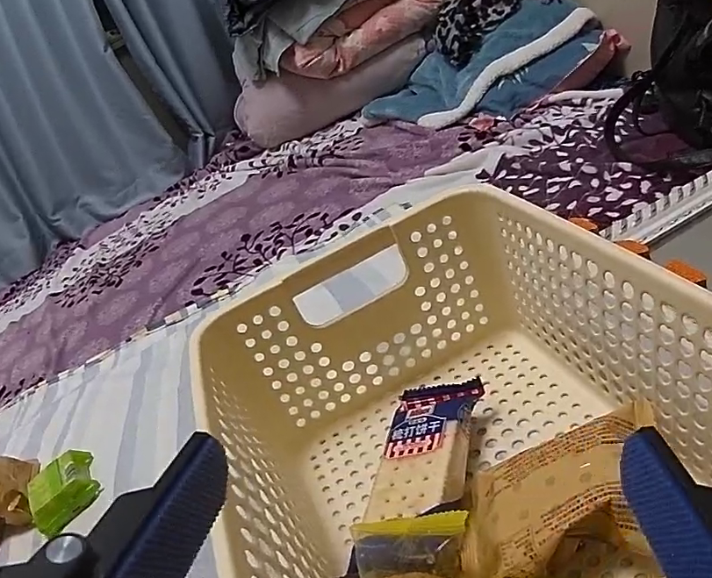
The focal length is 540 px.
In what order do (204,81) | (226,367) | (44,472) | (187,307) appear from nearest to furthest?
(226,367)
(44,472)
(187,307)
(204,81)

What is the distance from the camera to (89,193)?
1.534 m

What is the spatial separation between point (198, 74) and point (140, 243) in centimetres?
63.4

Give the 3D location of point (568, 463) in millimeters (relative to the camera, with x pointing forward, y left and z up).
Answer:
(199, -84, -71)

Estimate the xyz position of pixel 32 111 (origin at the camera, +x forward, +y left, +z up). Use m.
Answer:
(1.367, 1.001, 0.525)

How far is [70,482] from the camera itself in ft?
1.200

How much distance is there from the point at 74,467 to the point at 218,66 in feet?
4.841

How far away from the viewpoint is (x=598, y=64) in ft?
3.336

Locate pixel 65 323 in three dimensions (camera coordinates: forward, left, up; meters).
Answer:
(0.995, 0.600, -0.069)

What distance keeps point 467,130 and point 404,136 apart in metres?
0.170

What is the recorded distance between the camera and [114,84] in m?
1.376

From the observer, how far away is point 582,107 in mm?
956

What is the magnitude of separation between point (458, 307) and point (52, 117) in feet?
5.096

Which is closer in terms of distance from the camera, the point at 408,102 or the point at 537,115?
the point at 537,115

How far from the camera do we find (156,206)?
143.3 centimetres

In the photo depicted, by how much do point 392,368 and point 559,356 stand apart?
10.5 centimetres

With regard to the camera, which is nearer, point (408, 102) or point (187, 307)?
point (187, 307)

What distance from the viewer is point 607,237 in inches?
16.80

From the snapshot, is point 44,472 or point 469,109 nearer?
point 44,472

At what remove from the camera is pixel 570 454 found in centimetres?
20.3

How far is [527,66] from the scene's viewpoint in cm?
104.5

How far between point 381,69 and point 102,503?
4.051 ft

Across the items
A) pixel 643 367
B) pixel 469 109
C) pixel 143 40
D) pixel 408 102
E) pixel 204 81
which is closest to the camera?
pixel 643 367
